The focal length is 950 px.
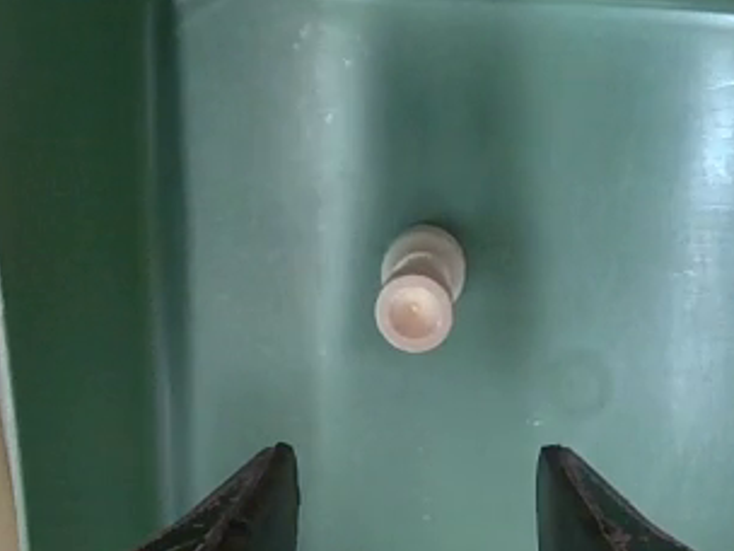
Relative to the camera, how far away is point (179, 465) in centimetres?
20.9

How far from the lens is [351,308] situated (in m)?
0.195

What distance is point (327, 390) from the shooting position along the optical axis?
201 mm

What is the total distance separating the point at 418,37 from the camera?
17.8 centimetres

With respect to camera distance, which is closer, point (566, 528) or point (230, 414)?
point (566, 528)

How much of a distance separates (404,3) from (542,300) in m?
0.063

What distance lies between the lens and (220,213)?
19.3 cm

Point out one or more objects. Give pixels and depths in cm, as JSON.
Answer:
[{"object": "pawn", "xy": [416, 288], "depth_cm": 16.0}]

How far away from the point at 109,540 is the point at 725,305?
129mm

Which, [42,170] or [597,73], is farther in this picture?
[597,73]

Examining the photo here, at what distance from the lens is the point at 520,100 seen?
17.9 cm

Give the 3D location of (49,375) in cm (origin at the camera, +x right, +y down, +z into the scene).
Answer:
(-5.0, 1.6, 15.3)

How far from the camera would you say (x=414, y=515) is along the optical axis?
207mm

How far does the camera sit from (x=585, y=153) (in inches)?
7.10

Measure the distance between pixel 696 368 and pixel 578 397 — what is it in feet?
0.082

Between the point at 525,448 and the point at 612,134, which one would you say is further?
the point at 525,448

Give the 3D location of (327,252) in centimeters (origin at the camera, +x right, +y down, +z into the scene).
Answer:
(-0.8, -0.4, 19.2)
